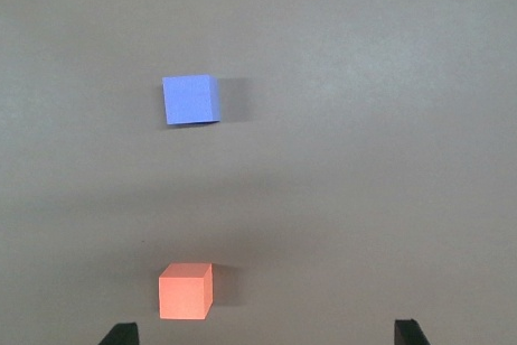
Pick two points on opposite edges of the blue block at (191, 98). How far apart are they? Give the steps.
Actual span ~ 5.8 cm
Endpoints: (190, 77), (193, 122)
Span in the image = sqrt((193 - 190)**2 + (122 - 77)**2) = 45 px
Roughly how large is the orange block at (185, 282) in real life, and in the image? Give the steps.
Actual span ~ 7.7 cm
Endpoints: (185, 263), (185, 318)
Span in the image = 318 - 263 = 55 px
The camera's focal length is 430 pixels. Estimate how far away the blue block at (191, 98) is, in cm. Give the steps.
Distance from the camera = focal length * actual span / span in the image = 430 * 5.8 / 45 = 55.4 cm
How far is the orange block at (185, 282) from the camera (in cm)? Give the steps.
Distance from the camera = focal length * actual span / span in the image = 430 * 7.7 / 55 = 60.2 cm
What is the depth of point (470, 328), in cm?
65.7
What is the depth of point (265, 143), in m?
0.621
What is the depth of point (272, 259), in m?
0.645
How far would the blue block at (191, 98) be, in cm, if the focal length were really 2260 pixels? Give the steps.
Distance from the camera = focal length * actual span / span in the image = 2260 * 5.8 / 45 = 291.3 cm
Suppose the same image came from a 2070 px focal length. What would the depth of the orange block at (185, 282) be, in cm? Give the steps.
Distance from the camera = focal length * actual span / span in the image = 2070 * 7.7 / 55 = 289.8 cm
